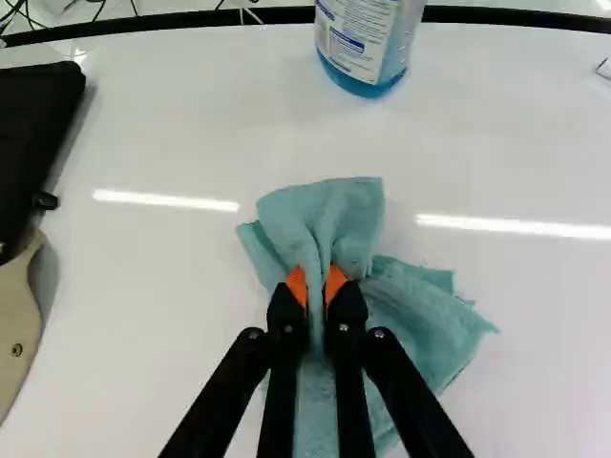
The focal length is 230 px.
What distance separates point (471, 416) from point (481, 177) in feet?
0.699

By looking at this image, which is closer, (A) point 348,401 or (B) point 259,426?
(A) point 348,401

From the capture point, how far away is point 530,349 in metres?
0.183

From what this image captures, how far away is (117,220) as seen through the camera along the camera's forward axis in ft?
0.784

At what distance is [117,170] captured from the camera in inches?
10.12

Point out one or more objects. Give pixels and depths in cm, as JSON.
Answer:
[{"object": "towel", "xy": [420, 320], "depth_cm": 18.2}]

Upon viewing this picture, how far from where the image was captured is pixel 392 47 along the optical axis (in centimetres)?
20.8

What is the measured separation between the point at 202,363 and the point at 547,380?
0.285 m

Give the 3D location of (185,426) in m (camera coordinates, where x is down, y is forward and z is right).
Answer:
(0.070, 0.083, -0.048)

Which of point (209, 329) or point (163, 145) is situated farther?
point (163, 145)

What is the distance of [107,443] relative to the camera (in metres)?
0.181

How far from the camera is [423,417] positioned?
0.085 meters

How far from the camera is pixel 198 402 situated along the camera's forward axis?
0.091 metres

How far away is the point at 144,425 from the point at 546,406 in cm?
32.6

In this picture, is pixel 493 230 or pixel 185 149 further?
pixel 185 149

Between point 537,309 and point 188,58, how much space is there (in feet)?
1.585

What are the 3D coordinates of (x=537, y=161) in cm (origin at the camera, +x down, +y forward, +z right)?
(-7.8, 23.0, 23.1)

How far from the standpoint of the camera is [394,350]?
11.3 cm
